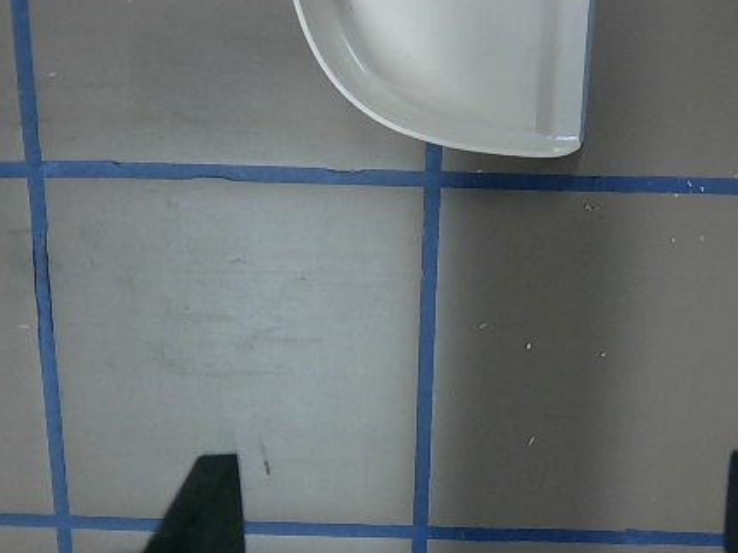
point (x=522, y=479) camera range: 534 millimetres
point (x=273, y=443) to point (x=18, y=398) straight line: 168 millimetres
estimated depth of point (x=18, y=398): 542 millimetres
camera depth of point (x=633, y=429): 518 millimetres
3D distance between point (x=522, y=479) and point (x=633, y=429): 80 millimetres
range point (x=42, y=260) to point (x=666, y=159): 385 millimetres
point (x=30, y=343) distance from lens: 531 millimetres
